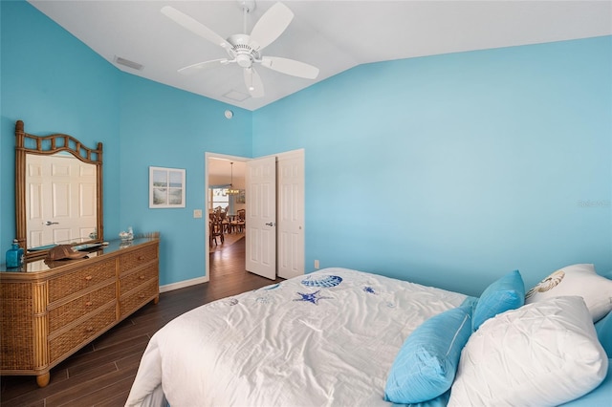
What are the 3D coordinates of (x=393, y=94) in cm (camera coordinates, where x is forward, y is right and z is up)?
(280, 99, 124)

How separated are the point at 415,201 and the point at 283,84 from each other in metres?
2.45

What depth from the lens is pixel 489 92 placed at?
2.21 meters

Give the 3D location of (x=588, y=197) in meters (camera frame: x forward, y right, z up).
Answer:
(1.86, 2.12, 0.05)

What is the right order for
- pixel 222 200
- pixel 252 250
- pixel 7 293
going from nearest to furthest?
1. pixel 7 293
2. pixel 252 250
3. pixel 222 200

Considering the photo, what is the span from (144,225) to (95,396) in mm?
2144

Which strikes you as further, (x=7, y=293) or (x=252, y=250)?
(x=252, y=250)

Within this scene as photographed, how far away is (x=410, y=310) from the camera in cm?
152

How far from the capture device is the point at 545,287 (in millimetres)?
1295

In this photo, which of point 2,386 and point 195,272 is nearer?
point 2,386

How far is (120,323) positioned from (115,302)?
40 centimetres

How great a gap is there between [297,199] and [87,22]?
2949 mm

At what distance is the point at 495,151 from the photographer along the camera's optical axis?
2.19 m

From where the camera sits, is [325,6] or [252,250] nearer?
[325,6]

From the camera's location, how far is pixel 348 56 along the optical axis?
2.86 metres

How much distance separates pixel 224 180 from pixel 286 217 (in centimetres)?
840

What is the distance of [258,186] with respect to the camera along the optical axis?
14.4 feet

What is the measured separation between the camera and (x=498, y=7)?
1.75 meters

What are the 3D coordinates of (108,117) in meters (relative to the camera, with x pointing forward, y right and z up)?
(2.99, -2.39, 1.04)

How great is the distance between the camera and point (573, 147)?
1.90 m

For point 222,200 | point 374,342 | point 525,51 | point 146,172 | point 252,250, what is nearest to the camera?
point 374,342

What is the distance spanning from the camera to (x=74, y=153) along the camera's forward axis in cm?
248

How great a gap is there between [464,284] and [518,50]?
2107 mm
